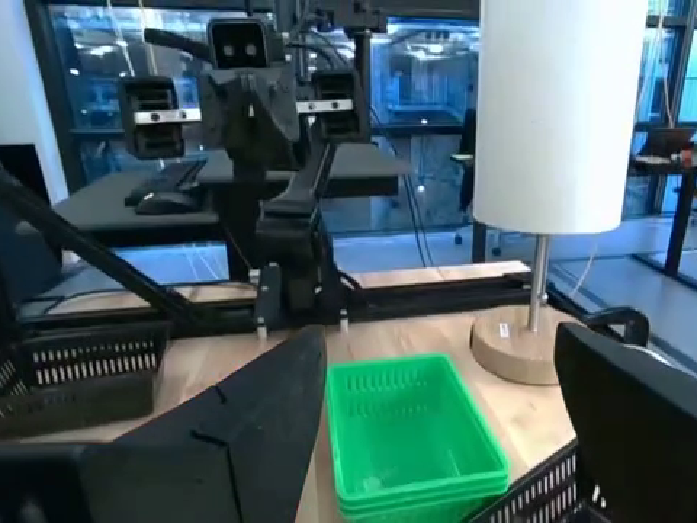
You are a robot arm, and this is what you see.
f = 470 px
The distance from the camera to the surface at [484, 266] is 810 mm.
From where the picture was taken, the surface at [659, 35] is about 3186 mm away.
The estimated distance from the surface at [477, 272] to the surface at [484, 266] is 37 mm.
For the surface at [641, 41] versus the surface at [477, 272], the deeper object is the surface at [477, 272].
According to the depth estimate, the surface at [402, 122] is 3445 mm from the camera.
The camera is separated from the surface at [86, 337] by 541 mm.
